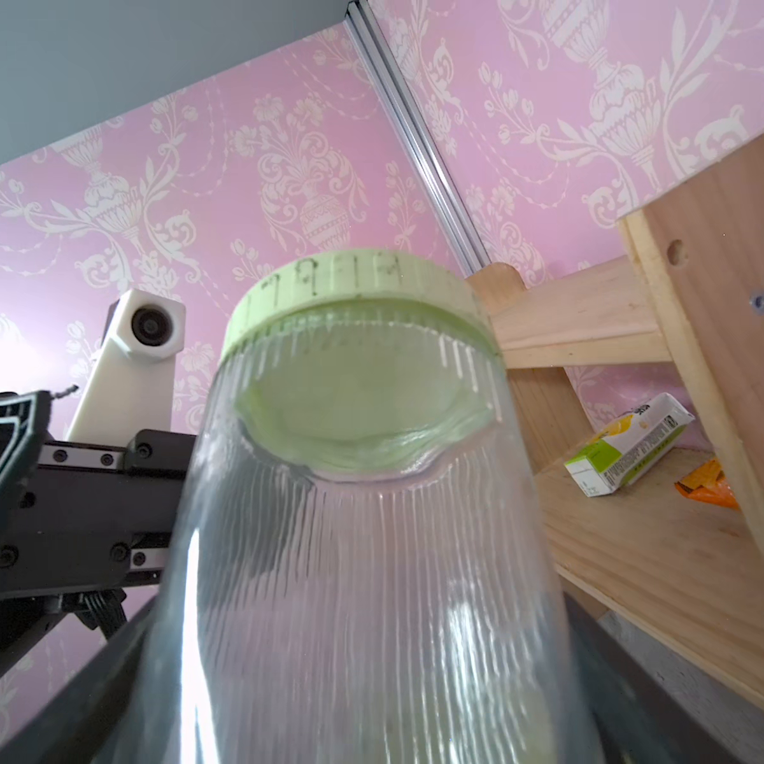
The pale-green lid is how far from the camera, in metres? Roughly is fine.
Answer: 0.10 m, roughly.
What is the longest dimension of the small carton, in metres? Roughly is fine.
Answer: Somewhere around 0.15 m.
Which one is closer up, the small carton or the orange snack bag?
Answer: The orange snack bag is nearer the lens.
